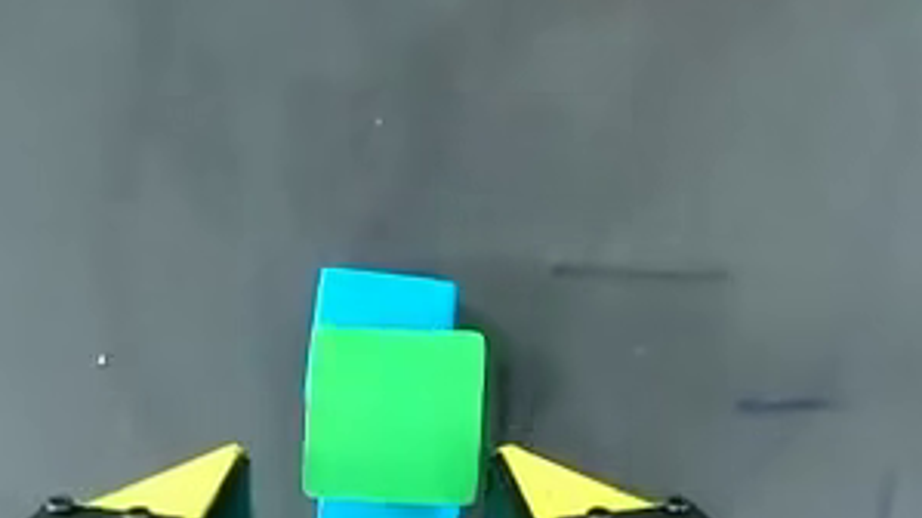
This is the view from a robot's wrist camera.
So how far away from us is the green cube at (396, 396) in this picture? Answer: 10.6 cm
the green cube at (396, 396) how wide Answer: 2.9 cm
